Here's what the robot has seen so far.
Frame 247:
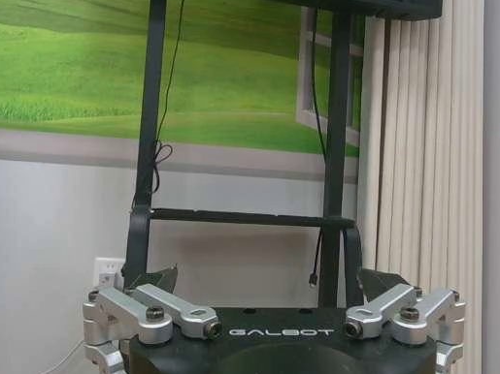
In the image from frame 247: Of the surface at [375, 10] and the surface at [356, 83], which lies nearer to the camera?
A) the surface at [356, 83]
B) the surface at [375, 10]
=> B) the surface at [375, 10]
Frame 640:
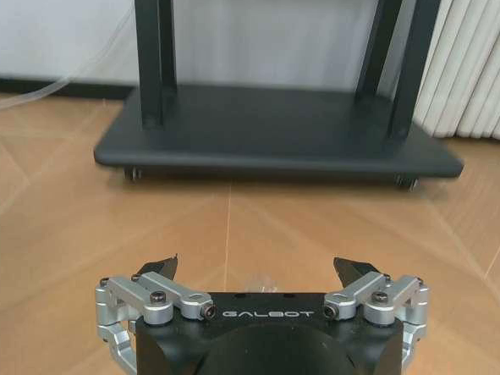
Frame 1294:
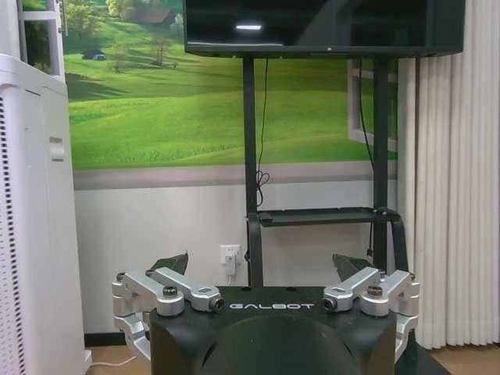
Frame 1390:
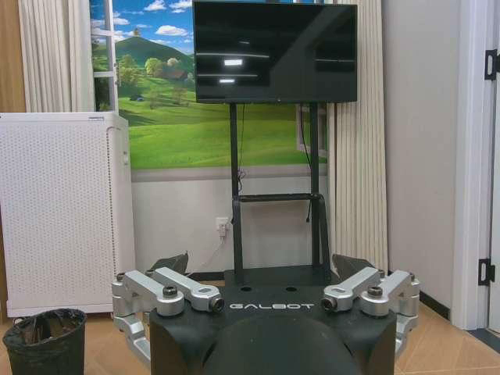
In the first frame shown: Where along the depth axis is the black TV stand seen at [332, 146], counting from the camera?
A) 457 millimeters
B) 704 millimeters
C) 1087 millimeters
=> C) 1087 millimeters
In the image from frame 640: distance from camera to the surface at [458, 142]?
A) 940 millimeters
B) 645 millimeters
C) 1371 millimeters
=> A) 940 millimeters
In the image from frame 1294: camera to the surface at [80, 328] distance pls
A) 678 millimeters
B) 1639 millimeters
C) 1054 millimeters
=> C) 1054 millimeters
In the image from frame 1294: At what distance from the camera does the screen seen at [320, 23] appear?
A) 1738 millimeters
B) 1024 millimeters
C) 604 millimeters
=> B) 1024 millimeters
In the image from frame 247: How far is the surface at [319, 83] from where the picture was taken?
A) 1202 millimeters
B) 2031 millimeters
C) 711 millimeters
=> A) 1202 millimeters
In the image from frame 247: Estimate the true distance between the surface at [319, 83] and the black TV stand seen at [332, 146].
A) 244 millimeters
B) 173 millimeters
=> A) 244 millimeters
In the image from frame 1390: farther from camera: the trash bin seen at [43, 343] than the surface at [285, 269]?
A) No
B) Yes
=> A) No
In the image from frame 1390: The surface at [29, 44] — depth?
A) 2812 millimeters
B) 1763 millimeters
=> B) 1763 millimeters
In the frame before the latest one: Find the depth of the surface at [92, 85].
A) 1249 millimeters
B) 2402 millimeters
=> A) 1249 millimeters
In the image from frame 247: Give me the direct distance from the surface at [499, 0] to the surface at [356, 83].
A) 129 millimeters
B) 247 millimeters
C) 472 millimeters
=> C) 472 millimeters
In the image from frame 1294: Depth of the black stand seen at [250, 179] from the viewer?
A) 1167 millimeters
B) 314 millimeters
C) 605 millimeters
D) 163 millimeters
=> A) 1167 millimeters
